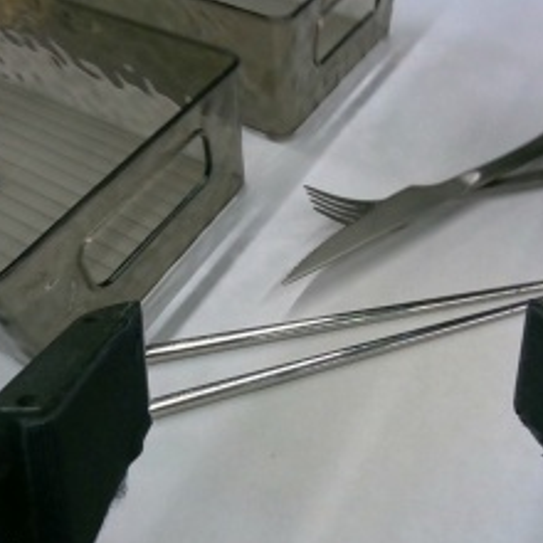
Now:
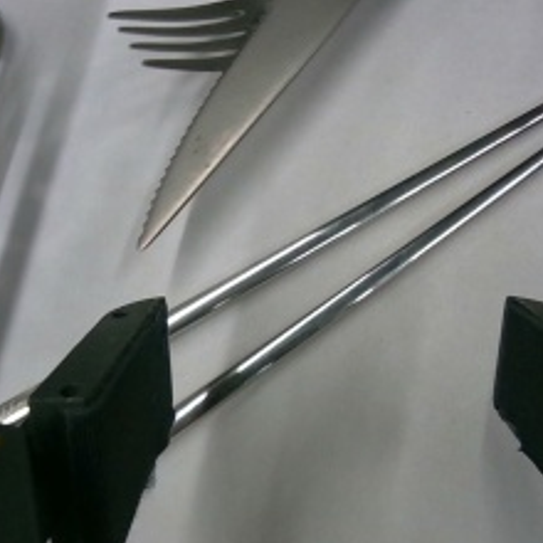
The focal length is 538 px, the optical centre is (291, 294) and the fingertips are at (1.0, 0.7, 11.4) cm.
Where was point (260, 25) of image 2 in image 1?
[370, 212]
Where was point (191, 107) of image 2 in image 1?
[322, 240]
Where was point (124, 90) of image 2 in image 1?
[292, 224]
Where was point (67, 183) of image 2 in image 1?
[249, 256]
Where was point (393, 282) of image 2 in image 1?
[397, 348]
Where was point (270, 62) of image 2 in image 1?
[372, 226]
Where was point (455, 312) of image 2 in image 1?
[434, 372]
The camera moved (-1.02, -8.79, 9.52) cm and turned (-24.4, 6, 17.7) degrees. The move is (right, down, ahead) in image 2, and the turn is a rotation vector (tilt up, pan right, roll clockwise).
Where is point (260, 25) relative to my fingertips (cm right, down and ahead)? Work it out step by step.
Same point in image 1: (370, 212)
Lens distortion: small
Without the rotation = (370, 212) rotated by (24.4, -6, -17.7) degrees = (249, -67)
Parallax in y = -67 - 25 = -92 px
Pixels from centre = -67 - 294 = -361 px
Depth = (focal length * move down - pixels from centre * move ahead) / parallax = (538 * (-8.79) - (-361) * 9.52) / (-92) = (-4729.02 - (-3436.72)) / (-92) = -1292.3 / (-92) = 14.0 cm
Right of the camera = (x - centre x) * depth / focal length = (260 - 291) * 14.0 / 538 = -0.8 cm
Down from the camera = (y - centre y) * depth / focal length = (25 - 294) * 14.0 / 538 = -7.0 cm
Offset = (right, down, depth) - fingertips = (-0.8, -7.0, 14.0) - (1.0, 0.7, 11.4) = (-1.8, -7.7, 2.6) cm
Between the fingers? no
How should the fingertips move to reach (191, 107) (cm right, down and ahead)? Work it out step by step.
Same point in image 1: (322, 240)
Lens distortion: small
Without the rotation = (322, 240) rotated by (24.4, -6, -17.7) degrees = (206, -14)
Parallax in y = -14 - 107 = -121 px
Pixels from centre = -14 - 294 = -308 px
Depth = (focal length * move down - pixels from centre * move ahead) / parallax = (538 * (-8.79) - (-308) * 9.52) / (-121) = (-4729.02 - (-2932.16)) / (-121) = -1796.86 / (-121) = 14.9 cm
Right of the camera = (x - centre x) * depth / focal length = (191 - 291) * 14.9 / 538 = -2.8 cm
Down from the camera = (y - centre y) * depth / focal length = (107 - 294) * 14.9 / 538 = -5.2 cm
Offset = (right, down, depth) - fingertips = (-2.8, -5.2, 14.9) - (1.0, 0.7, 11.4) = (-3.8, -5.9, 3.5) cm
Between the fingers? no
